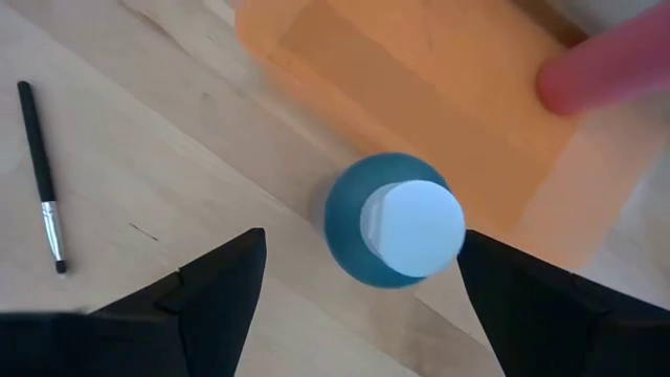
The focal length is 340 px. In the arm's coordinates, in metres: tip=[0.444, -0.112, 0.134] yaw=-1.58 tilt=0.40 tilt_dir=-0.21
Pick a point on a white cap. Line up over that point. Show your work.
White cap: at (412, 227)
Where the gripper would land: (366, 244)
Error right in the image ≈ 0.010 m
Error up in the image ≈ 0.006 m
Image right, in the arm's axes = (cos(yaw), sin(yaw)) = (cos(-1.58), sin(-1.58)) = (-0.009, -1.000)
Image up, in the arm's axes = (-sin(yaw), cos(yaw)) = (1.000, -0.009)
Move = error right × image right + error up × image up = 0.010 × (-0.009, -1.000) + 0.006 × (1.000, -0.009) = (0.006, -0.010) m
Target = tip + move = (0.444, -0.112) + (0.006, -0.010) = (0.450, -0.122) m
Distance to move = √(0.006² + (-0.010)²) = 0.012 m
Lined up before moving (within 0.02 m)? 0.012 < 0.02, so yes
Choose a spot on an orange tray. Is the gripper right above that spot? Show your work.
Orange tray: at (420, 94)
Where the gripper would land: (366, 244)
Error right in the image ≈ 0.069 m
Error up in the image ≈ 0.095 m
Image right, in the arm's axes = (cos(yaw), sin(yaw)) = (cos(-1.58), sin(-1.58)) = (-0.009, -1.000)
Image up, in the arm's axes = (-sin(yaw), cos(yaw)) = (1.000, -0.009)
Move = error right × image right + error up × image up = 0.069 × (-0.009, -1.000) + 0.095 × (1.000, -0.009) = (0.094, -0.070) m
Target = tip + move = (0.444, -0.112) + (0.094, -0.070) = (0.538, -0.182) m
Distance to move = √(0.094² + (-0.070)²) = 0.117 m
Lined up (within 0.02 m)? 0.117 ≥ 0.02, so no
